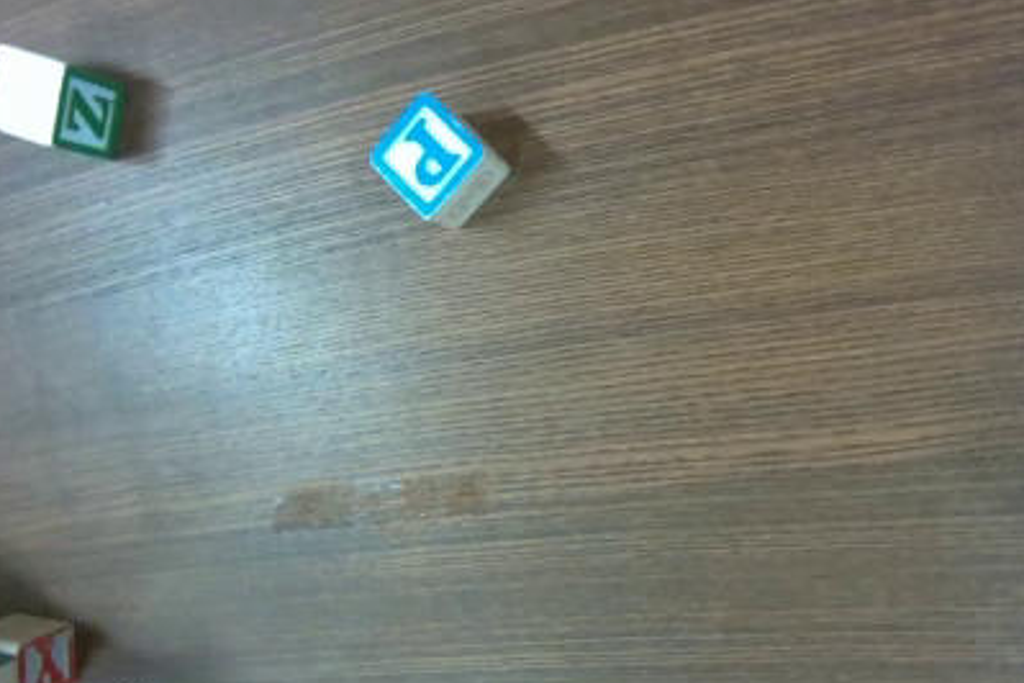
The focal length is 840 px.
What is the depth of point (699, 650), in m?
0.299
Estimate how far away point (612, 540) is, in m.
0.301
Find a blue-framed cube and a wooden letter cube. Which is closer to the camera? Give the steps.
Blue-framed cube: at (437, 160), depth ≈ 26.6 cm
Wooden letter cube: at (32, 638), depth ≈ 34.1 cm
Comparison: 26.6 < 34.1
Answer: blue-framed cube
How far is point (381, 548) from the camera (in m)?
0.322
